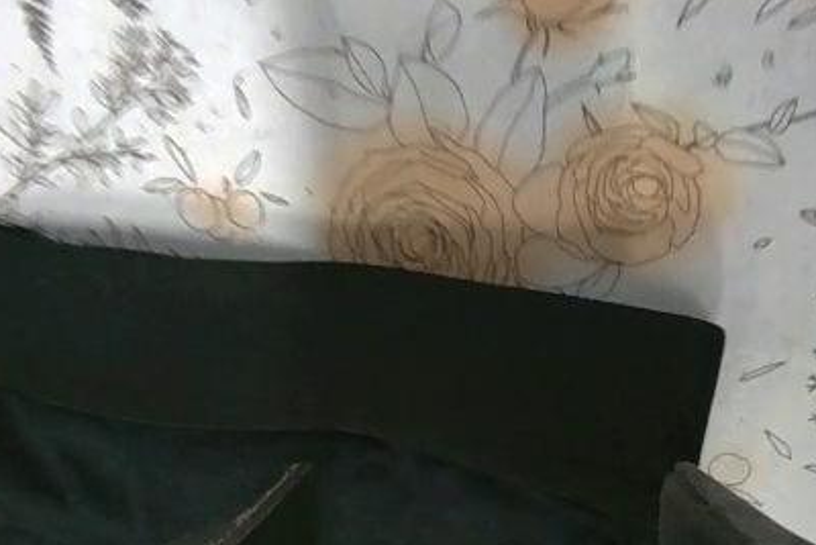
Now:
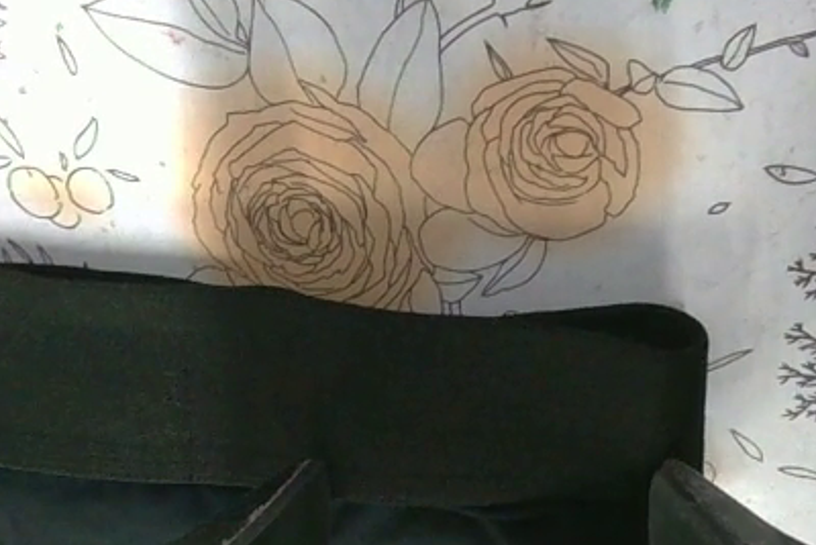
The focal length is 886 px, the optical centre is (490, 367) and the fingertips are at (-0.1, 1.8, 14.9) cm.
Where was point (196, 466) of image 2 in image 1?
[298, 416]
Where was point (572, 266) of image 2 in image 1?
[639, 286]
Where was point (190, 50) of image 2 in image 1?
[342, 100]
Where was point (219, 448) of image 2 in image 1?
[316, 401]
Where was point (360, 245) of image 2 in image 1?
[465, 263]
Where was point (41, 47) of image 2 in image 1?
[221, 94]
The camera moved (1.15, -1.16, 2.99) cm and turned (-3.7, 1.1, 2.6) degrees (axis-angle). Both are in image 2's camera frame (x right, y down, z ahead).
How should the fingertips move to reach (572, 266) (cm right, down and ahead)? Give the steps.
Same point in image 1: (639, 286)
Lens distortion: small
Without the rotation = (639, 286) rotated by (3.7, -1.1, -2.6) degrees = (618, 222)
Parallax in x = 618 - 572 = 46 px
Pixels from centre = 618 - 490 = 128 px
Depth = (focal length * move right - pixels from centre * move ahead) / parallax = (886 * 1.15 - 128 * 2.99) / 46 = (1018.9 - 382.72) / 46 = 636.18 / 46 = 13.8 cm
Right of the camera = (x - centre x) * depth / focal length = (572 - 490) * 13.8 / 886 = 1.3 cm
Down from the camera = (y - centre y) * depth / focal length = (266 - 367) * 13.8 / 886 = -1.6 cm
Offset = (right, down, depth) - fingertips = (1.3, -1.6, 13.8) - (-0.1, 1.8, 14.9) = (1.4, -3.4, -1.1) cm
Would closing now pinch that exact spot? no
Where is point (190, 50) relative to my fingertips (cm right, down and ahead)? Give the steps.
Same point in image 1: (342, 100)
Lens distortion: small
Without the rotation = (342, 100) rotated by (3.7, -1.1, -2.6) degrees = (307, 43)
Parallax in x = 307 - 190 = 117 px
Pixels from centre = 307 - 490 = -183 px
Depth = (focal length * move right - pixels from centre * move ahead) / parallax = (886 * 1.15 - (-183) * 2.99) / 117 = (1018.9 - (-547.17)) / 117 = 1566.07 / 117 = 13.4 cm
Right of the camera = (x - centre x) * depth / focal length = (190 - 490) * 13.4 / 886 = -4.5 cm
Down from the camera = (y - centre y) * depth / focal length = (50 - 367) * 13.4 / 886 = -4.8 cm
Offset = (right, down, depth) - fingertips = (-4.5, -4.8, 13.4) - (-0.1, 1.8, 14.9) = (-4.4, -6.6, -1.5) cm
Would closing now pinch that exact spot? no
